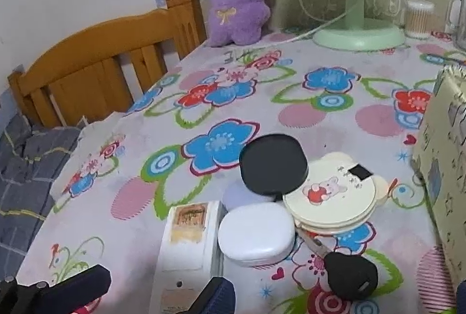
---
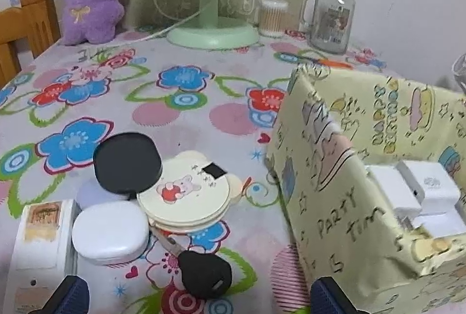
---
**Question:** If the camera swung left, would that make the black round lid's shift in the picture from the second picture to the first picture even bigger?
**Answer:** Yes

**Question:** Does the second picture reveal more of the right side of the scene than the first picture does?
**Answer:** Yes

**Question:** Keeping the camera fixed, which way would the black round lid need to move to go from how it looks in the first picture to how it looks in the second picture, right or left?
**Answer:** Left

